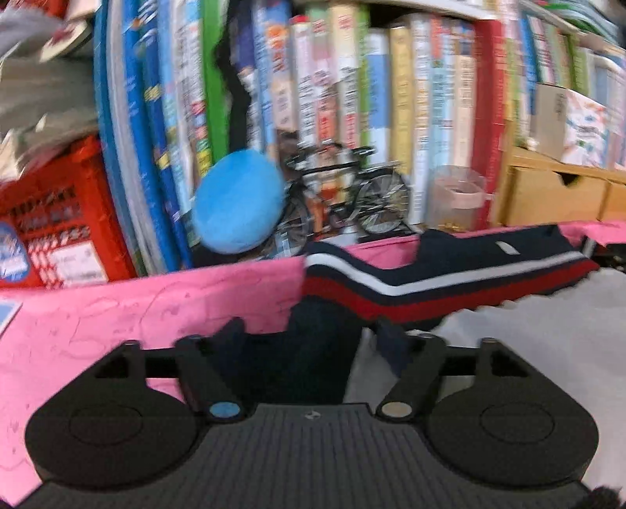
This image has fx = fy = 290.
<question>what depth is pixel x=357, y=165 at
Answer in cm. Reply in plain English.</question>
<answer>It's 24.9 cm away.</answer>
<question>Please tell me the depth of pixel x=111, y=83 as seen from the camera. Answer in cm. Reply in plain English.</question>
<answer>Maybe 14.2 cm.</answer>
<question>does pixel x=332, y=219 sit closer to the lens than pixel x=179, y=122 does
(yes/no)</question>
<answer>no</answer>
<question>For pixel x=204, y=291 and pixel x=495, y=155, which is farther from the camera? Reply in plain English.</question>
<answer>That's pixel x=495, y=155.</answer>
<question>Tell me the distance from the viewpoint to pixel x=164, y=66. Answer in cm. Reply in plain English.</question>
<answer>It's roughly 15.4 cm from the lens.</answer>
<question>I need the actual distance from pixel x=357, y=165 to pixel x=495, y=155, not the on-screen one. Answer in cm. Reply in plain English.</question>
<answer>About 14.0 cm.</answer>
